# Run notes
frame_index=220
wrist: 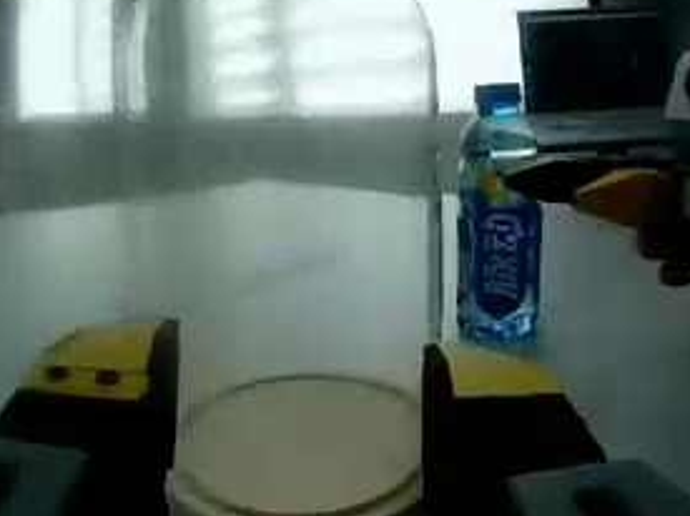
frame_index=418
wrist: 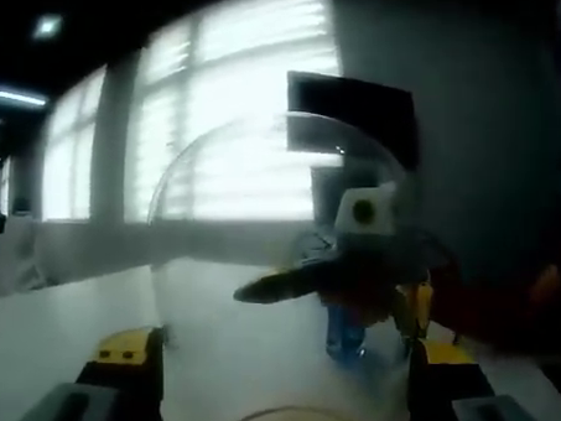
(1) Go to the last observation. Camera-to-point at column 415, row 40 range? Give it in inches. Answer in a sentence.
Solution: The distance between the lens and the point at column 415, row 40 is 47.6 inches.
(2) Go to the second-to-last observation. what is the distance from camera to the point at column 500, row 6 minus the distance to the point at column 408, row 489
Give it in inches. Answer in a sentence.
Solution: From the camera, the point at column 500, row 6 is more distant than the point at column 408, row 489 by 43.6 inches.
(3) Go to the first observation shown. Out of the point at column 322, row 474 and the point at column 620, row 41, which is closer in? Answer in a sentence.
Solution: Between the point at column 620, row 41 and the point at column 322, row 474, the nearer to the camera turns out to be the point at column 322, row 474.
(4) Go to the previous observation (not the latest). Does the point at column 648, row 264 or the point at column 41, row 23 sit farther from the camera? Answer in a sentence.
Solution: Checking the point at column 648, row 264 against the point at column 41, row 23, the farther from the camera turns out to be the point at column 41, row 23.
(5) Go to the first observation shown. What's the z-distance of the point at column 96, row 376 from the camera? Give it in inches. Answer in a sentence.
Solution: From the lens, the point at column 96, row 376 is about 3.7 inches away.
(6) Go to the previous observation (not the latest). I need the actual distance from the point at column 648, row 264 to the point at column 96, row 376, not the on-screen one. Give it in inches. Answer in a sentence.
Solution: The straight-line distance between the point at column 648, row 264 and the point at column 96, row 376 is 24.2 inches.
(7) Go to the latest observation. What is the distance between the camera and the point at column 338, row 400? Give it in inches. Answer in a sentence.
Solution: The point at column 338, row 400 appears at a camera distance of 9.8 inches.
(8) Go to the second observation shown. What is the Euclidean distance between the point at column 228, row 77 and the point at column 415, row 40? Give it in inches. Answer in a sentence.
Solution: The distance separating the point at column 228, row 77 and the point at column 415, row 40 is roughly 50.7 inches.
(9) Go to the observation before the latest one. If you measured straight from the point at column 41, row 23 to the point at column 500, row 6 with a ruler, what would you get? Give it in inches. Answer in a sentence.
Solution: The distance of the point at column 41, row 23 from the point at column 500, row 6 is about 126.3 inches.
